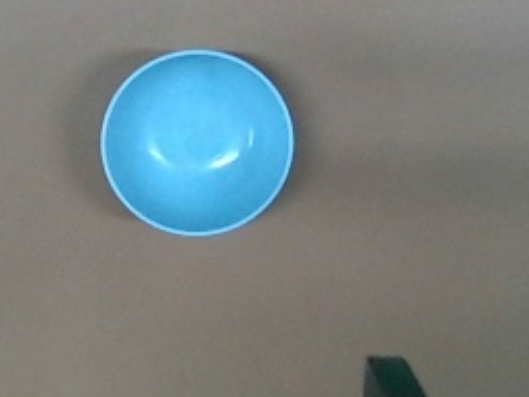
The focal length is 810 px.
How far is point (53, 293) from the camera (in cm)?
65.2
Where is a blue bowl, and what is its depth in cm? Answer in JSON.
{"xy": [197, 128], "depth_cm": 61.9}
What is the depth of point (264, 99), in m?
0.590
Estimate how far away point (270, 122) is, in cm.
59.4
